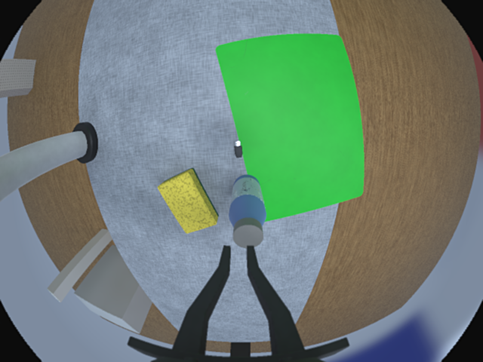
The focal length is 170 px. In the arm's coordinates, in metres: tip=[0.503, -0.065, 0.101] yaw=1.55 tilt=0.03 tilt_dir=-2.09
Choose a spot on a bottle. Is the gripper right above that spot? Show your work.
Bottle: at (247, 211)
Where the gripper would land: (239, 227)
Gap right in the picture ≈ 0.007 m
Gap up in the picture ≈ 0.004 m
Picture right, in the arm's axes = (cos(yaw), sin(yaw)) = (cos(1.55), sin(1.55)) = (0.021, 1.000)
Picture up, in the arm's axes = (-sin(yaw), cos(yaw)) = (-1.000, 0.021)
Move = gap right × picture right + gap up × picture up = 0.007 × (0.021, 1.000) + 0.004 × (-1.000, 0.021) = (-0.004, 0.007) m
New position = tip + move = (0.503, -0.065) + (-0.004, 0.007) = (0.499, -0.058) m
Length of the move = √((-0.004)² + 0.007²) = 0.008 m
Lined up (within 0.02 m)? 0.008 < 0.02, so yes
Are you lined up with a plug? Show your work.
Plug: at (238, 149)
Where the gripper would land: (239, 227)
Gap right in the picture ≈ -0.007 m
Gap up in the picture ≈ 0.052 m
Picture right, in the arm's axes = (cos(yaw), sin(yaw)) = (cos(1.55), sin(1.55)) = (0.021, 1.000)
Picture up, in the arm's axes = (-sin(yaw), cos(yaw)) = (-1.000, 0.021)
Move = gap right × picture right + gap up × picture up = -0.007 × (0.021, 1.000) + 0.052 × (-1.000, 0.021) = (-0.052, -0.006) m
New position = tip + move = (0.503, -0.065) + (-0.052, -0.006) = (0.451, -0.071) m
Length of the move = √((-0.052)² + (-0.006)²) = 0.052 m
Lined up (within 0.02 m)? 0.052 ≥ 0.02, so no
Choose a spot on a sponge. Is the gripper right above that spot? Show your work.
Sponge: at (189, 201)
Where the gripper would land: (239, 227)
Gap right in the picture ≈ -0.083 m
Gap up in the picture ≈ -0.028 m (as if seen from straight overhead; perspective puts the point's pixel above the landing spot)
Picture right, in the arm's axes = (cos(yaw), sin(yaw)) = (cos(1.55), sin(1.55)) = (0.021, 1.000)
Picture up, in the arm's axes = (-sin(yaw), cos(yaw)) = (-1.000, 0.021)
Move = gap right × picture right + gap up × picture up = -0.083 × (0.021, 1.000) + (-0.028) × (-1.000, 0.021) = (0.026, -0.084) m
New position = tip + move = (0.503, -0.065) + (0.026, -0.084) = (0.529, -0.149) m
Length of the move = √(0.026² + (-0.084)²) = 0.088 m
Lined up (within 0.02 m)? 0.088 ≥ 0.02, so no
